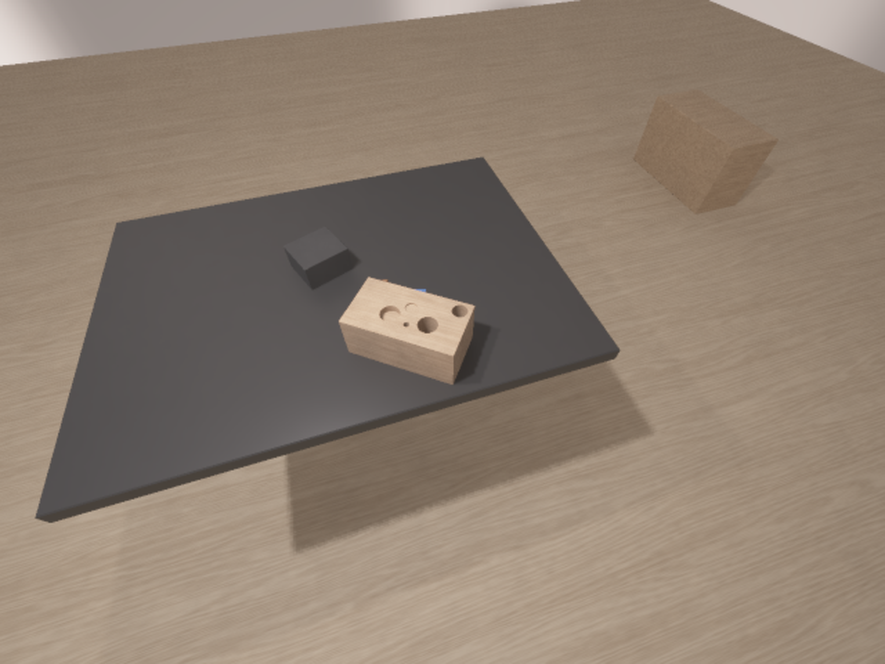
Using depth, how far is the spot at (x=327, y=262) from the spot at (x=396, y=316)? 7.9 in
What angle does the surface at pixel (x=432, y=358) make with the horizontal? 90 deg
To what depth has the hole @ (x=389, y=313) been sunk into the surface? 0.5 in
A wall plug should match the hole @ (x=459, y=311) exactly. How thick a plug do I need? 1.0 in
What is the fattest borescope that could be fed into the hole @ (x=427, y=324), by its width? 1.2 in
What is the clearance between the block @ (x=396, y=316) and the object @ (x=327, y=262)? 4.4 in
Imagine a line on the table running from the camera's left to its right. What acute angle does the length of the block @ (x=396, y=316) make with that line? 20 deg
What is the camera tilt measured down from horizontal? 53 deg
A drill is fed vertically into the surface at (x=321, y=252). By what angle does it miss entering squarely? 2 deg
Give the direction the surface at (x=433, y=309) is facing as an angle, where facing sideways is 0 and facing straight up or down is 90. 89 deg
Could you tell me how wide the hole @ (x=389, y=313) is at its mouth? 1.2 in
